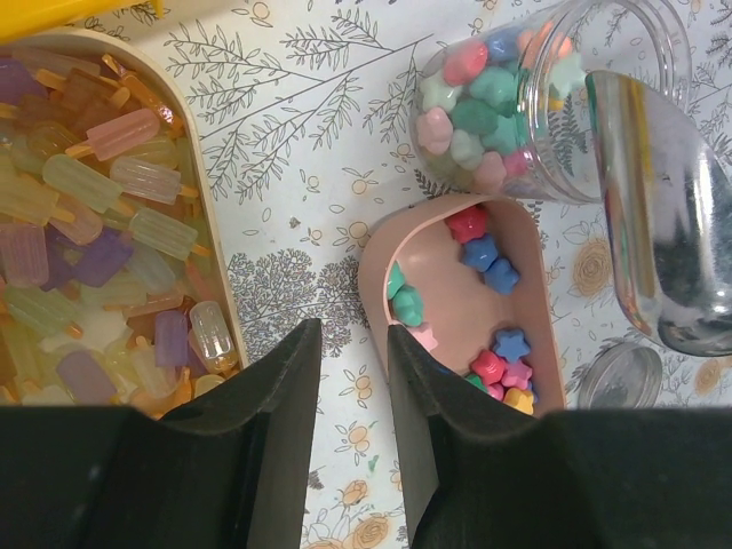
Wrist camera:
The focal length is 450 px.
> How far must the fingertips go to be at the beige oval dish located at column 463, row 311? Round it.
6 inches.
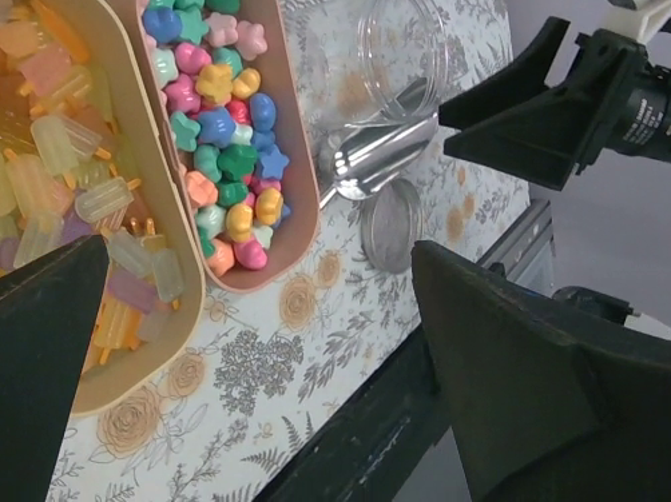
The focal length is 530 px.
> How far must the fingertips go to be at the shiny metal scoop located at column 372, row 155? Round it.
12 inches.
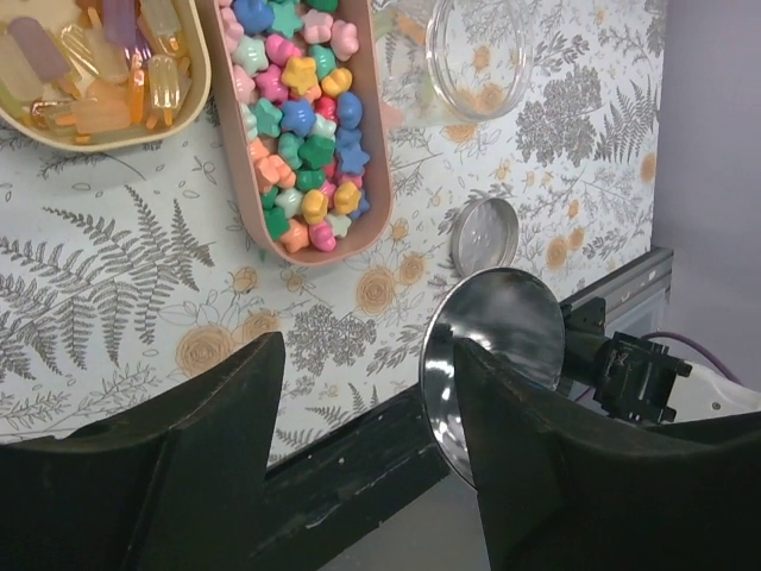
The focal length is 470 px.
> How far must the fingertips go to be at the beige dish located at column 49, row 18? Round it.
9 inches.
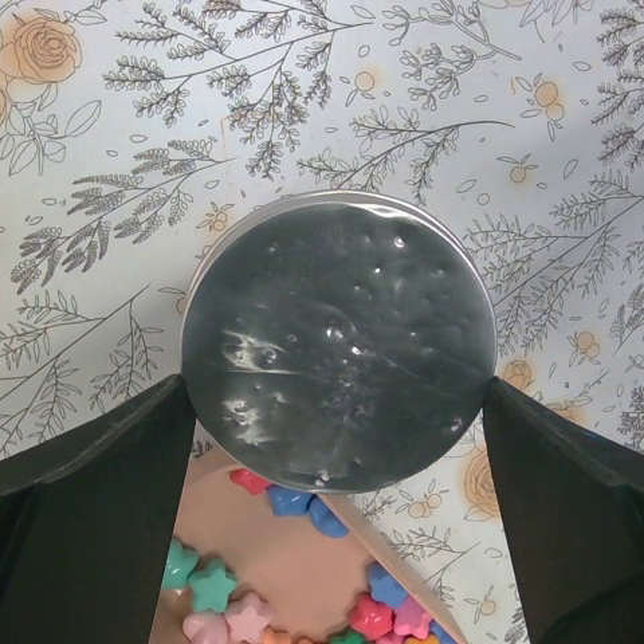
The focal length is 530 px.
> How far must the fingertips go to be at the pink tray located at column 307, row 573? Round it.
6 inches.
